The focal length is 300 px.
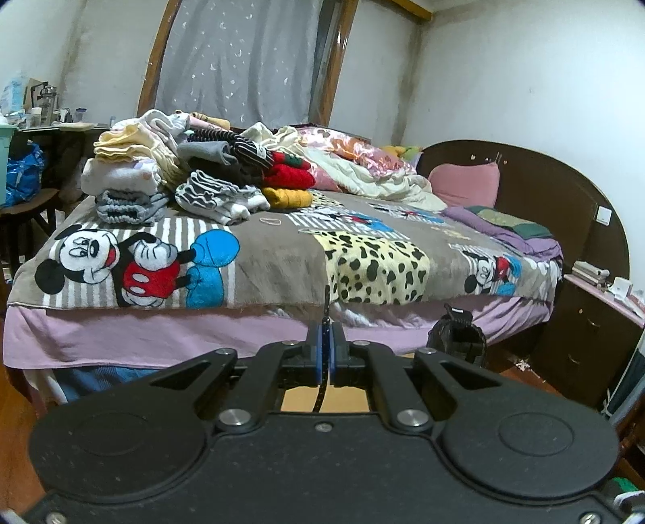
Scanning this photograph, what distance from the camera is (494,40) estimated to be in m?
1.547

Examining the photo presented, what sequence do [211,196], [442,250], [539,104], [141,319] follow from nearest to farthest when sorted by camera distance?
[141,319] < [211,196] < [442,250] < [539,104]

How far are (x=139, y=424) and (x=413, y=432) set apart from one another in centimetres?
5.8

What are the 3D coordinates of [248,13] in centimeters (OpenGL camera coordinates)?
(-57.8, 188.9, -167.6)

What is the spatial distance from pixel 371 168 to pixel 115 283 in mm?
1372

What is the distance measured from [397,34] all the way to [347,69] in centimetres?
71.9

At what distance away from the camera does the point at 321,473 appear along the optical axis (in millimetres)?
42

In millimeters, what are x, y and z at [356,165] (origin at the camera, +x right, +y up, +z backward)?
(173, 494, -1519)

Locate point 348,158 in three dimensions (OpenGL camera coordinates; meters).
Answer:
(0.141, 0.573, -1.627)

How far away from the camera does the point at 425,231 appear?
972 mm

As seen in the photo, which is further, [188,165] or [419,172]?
[419,172]

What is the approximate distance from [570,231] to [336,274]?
1347 mm

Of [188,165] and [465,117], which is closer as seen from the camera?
[188,165]

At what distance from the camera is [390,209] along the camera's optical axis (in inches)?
50.27

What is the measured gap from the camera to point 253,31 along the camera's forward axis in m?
1.756

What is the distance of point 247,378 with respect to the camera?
8.4cm

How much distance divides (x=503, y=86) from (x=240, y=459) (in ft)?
7.732

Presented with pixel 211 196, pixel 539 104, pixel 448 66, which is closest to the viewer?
pixel 211 196

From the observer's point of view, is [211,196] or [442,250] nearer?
[211,196]

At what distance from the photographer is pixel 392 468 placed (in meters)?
0.043

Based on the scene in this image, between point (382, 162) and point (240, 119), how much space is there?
112.7 cm

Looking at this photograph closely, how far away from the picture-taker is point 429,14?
6.750 feet

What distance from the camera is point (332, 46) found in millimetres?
2129
